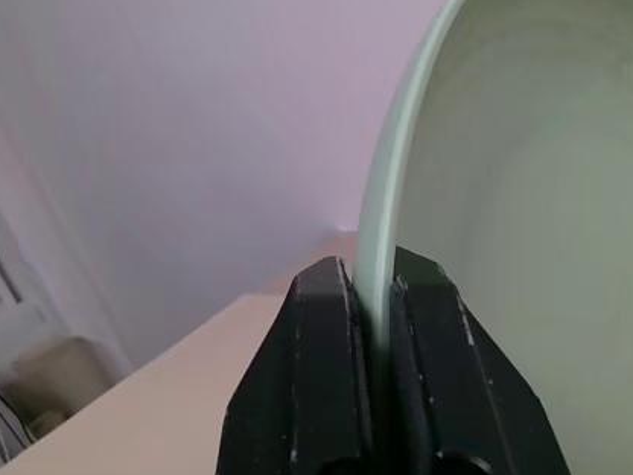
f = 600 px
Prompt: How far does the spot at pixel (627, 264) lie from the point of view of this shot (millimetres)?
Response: 162 millimetres.

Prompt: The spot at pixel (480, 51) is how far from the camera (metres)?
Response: The camera is 0.126 metres from the spot at pixel (480, 51).

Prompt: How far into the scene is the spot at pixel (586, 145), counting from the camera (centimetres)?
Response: 15.5 centimetres, roughly.

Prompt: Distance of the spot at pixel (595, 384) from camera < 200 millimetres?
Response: yes

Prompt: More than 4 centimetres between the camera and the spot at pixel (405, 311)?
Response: yes

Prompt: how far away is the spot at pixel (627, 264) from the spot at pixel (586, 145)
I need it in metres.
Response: ~0.035 metres

